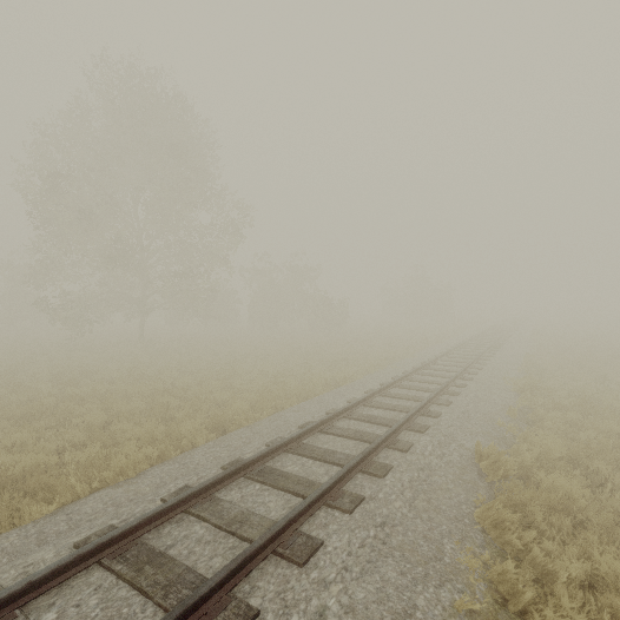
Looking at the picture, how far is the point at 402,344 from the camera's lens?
24.1m

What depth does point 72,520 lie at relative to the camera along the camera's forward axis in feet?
17.4

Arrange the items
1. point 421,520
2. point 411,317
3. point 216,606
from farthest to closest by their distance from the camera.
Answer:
point 411,317, point 421,520, point 216,606

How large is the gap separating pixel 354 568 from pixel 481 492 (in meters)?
3.04

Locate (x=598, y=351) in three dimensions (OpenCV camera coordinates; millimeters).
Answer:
(16852, 2481, 22431)

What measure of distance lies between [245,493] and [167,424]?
4.27 metres

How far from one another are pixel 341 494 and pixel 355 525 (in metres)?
0.65

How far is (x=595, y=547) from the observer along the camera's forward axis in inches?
195

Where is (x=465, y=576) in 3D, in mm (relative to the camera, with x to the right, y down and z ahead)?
(1818, 3147, 4470)

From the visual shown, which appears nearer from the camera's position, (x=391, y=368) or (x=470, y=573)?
(x=470, y=573)

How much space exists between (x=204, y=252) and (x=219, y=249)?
3.91 feet

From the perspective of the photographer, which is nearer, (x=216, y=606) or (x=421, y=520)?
(x=216, y=606)

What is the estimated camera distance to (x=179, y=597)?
371 cm

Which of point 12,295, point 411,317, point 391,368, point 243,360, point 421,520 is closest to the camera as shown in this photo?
point 421,520

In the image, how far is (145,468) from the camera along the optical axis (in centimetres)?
708

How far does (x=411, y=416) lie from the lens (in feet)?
30.0

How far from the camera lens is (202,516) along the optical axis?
5.07 meters

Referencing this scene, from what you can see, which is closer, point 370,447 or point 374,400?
point 370,447

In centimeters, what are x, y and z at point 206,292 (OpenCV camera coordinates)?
(-661, -106, 2394)

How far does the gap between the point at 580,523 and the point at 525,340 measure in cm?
2445

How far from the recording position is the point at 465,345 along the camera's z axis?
2286 centimetres
